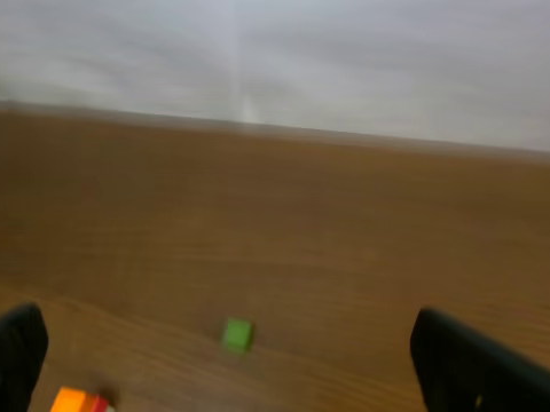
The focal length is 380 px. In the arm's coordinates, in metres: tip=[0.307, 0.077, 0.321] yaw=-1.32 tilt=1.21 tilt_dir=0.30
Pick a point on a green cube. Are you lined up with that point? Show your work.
Green cube: pixel (240, 327)
Spot straight below the gripper: below the image
Error right in the image ≈ -0.024 m
Error up in the image ≈ 0.131 m
Image right, in the arm's axes = (cos(yaw), sin(yaw)) = (cos(-1.32), sin(-1.32)) = (0.248, -0.969)
Image up, in the arm's axes = (-sin(yaw), cos(yaw)) = (0.969, 0.248)
Move = error right · image right + error up · image up = -0.024 · (0.248, -0.969) + 0.131 · (0.969, 0.248) = (0.121, 0.056) m
Goal = tip + move = (0.307, 0.077) + (0.121, 0.056) = (0.428, 0.133) m
Distance to move = √(0.121² + 0.056²) = 0.133 m
Lined up (within 0.02 m)? 0.133 ≥ 0.02, so no
